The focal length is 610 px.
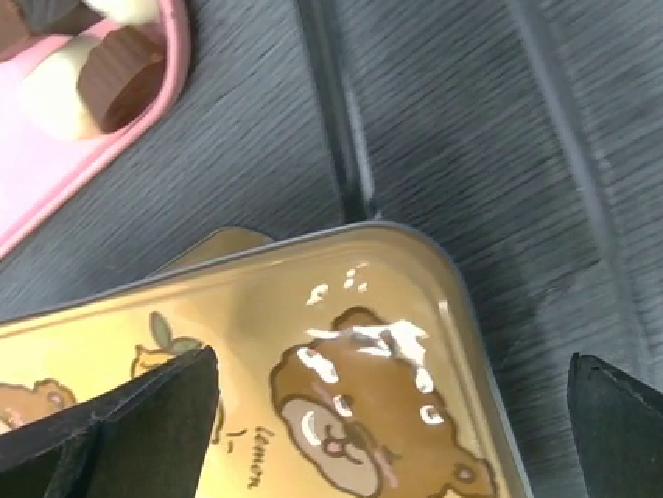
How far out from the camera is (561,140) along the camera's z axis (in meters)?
0.159

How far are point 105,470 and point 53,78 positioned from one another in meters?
0.150

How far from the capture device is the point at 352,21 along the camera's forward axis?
174 millimetres

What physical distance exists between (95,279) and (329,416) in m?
0.149

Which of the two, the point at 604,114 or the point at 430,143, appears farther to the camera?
the point at 430,143

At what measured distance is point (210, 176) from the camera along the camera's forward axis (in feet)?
0.716

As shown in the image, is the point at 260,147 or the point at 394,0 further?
the point at 260,147

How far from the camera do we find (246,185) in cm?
21.3

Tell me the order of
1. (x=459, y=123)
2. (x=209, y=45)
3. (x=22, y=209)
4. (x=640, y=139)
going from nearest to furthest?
(x=640, y=139)
(x=459, y=123)
(x=209, y=45)
(x=22, y=209)

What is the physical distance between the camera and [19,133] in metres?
0.248

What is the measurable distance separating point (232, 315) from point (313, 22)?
8.6cm

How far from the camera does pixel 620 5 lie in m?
0.141

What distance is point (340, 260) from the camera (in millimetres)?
141

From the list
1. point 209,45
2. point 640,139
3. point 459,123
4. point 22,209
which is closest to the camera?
point 640,139

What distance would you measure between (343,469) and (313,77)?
0.372 feet

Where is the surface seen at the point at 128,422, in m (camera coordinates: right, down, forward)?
(-0.034, 0.030, 0.105)

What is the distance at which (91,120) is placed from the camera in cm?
21.1

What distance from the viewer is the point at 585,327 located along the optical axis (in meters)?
0.176

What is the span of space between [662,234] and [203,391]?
125 mm

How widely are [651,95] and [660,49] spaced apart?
1.1cm

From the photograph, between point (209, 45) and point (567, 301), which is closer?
point (567, 301)

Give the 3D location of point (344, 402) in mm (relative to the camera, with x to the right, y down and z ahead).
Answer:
(3, 40, 156)

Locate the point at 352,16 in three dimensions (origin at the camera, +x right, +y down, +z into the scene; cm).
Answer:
(0.6, -6.4, 17.3)
